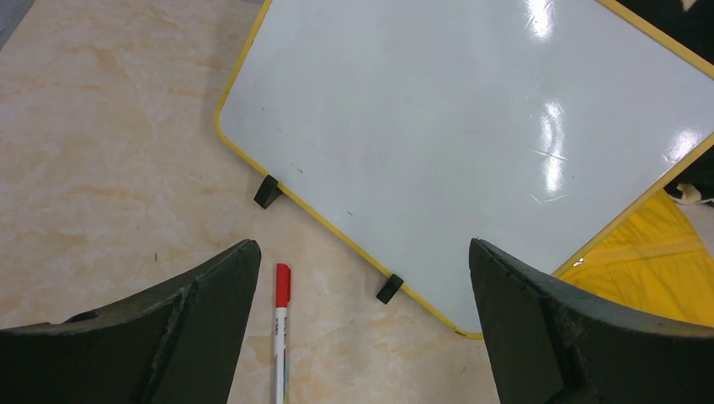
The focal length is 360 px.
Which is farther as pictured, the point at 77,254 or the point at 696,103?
the point at 77,254

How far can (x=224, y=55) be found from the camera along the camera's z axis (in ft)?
1.522

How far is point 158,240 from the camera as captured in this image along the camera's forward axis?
343 millimetres

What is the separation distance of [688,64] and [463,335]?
27.1cm

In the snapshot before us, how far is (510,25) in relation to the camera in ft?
0.875

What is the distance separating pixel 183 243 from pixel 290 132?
0.148 meters

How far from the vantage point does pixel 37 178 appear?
0.341m

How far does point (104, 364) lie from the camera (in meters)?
0.061

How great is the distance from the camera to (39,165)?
34.7cm

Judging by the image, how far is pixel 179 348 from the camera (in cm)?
8.5

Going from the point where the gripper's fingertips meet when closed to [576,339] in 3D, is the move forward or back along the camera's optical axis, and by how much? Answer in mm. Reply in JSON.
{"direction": "back", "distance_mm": 75}

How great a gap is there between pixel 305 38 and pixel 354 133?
0.094 metres

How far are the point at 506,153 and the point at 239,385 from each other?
0.968 ft

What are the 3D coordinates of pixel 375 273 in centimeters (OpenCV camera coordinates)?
(1.4, 7.5, 38.3)

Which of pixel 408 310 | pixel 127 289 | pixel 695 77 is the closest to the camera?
pixel 695 77

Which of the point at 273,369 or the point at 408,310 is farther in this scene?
the point at 408,310

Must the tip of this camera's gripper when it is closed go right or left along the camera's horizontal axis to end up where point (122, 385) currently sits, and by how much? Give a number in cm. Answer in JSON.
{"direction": "left", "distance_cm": 4.4}

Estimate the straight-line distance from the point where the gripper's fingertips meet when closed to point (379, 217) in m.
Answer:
0.195

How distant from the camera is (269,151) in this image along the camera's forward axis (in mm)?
364

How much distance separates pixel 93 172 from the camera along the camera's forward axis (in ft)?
1.169

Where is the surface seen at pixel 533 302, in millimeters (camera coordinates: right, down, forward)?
(44, 26, 93)

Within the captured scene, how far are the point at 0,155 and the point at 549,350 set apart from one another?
18.62 inches

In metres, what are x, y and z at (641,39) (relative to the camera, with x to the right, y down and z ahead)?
(0.188, -0.110, 0.243)

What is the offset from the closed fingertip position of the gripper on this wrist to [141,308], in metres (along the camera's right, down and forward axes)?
(-0.048, 0.004, -0.071)

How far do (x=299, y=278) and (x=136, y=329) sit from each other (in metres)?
0.297

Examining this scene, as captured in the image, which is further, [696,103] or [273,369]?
[273,369]

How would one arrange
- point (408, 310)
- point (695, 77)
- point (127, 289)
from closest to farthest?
point (695, 77), point (127, 289), point (408, 310)
